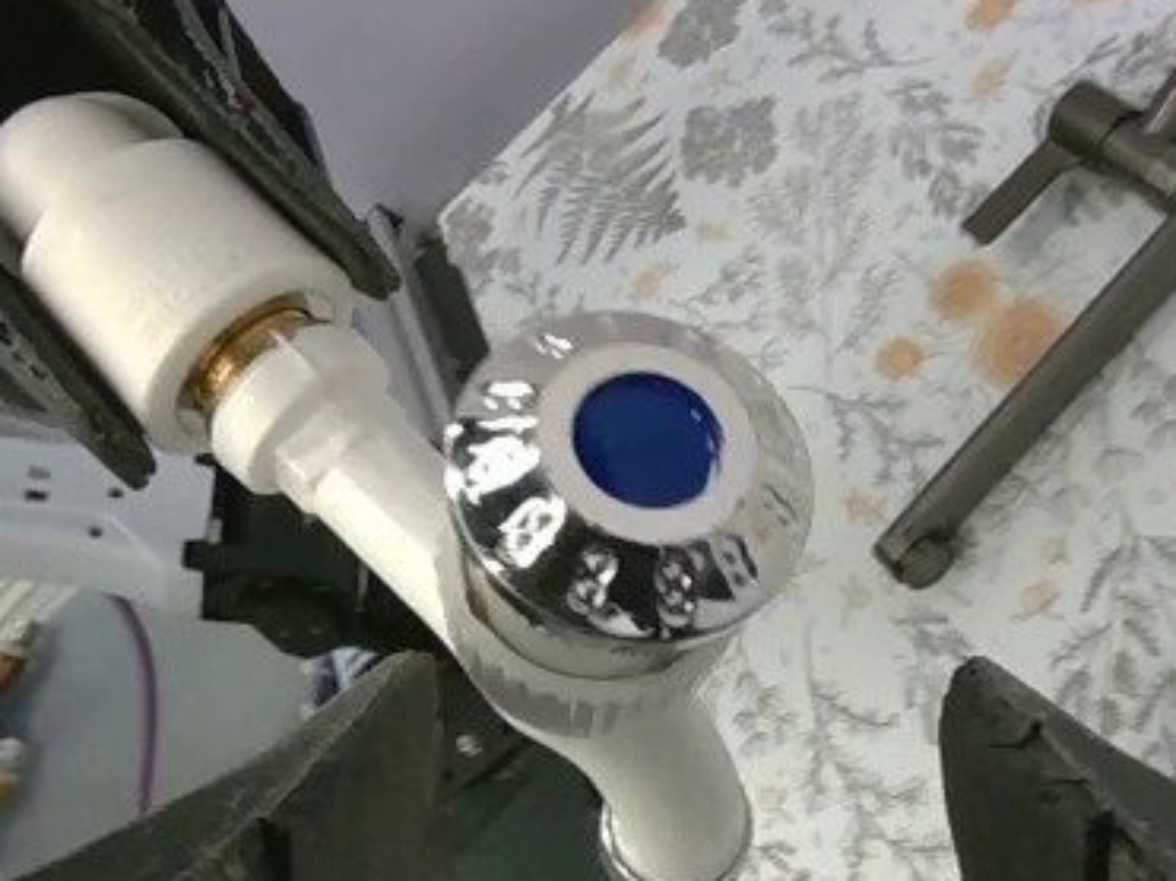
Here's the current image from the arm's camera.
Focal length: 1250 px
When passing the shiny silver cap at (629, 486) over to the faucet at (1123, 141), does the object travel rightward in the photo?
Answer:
yes
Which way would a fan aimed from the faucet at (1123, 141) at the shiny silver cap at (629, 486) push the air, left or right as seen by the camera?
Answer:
left
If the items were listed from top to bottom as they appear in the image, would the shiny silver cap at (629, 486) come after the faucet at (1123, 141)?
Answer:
yes
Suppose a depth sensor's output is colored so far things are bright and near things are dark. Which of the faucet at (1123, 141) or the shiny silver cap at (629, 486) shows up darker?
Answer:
the shiny silver cap
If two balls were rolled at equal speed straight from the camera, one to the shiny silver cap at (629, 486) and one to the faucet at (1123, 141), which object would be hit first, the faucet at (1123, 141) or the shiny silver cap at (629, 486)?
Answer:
the shiny silver cap
